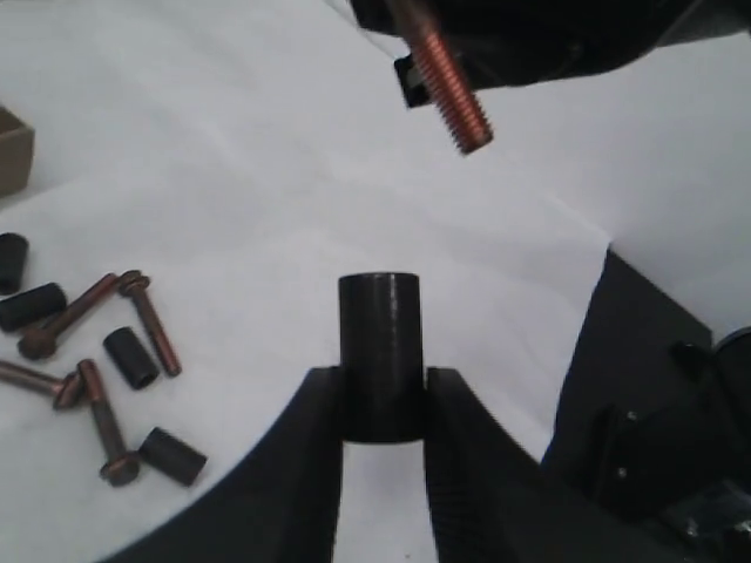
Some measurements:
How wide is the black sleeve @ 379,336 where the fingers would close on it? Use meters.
The breadth of the black sleeve @ 379,336 is about 0.017 m.
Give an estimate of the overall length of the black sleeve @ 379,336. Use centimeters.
Lengthwise, the black sleeve @ 379,336 comes in at around 3.4 cm.
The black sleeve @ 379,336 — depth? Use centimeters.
In this image, the depth of the black sleeve @ 379,336 is roughly 11.9 cm.
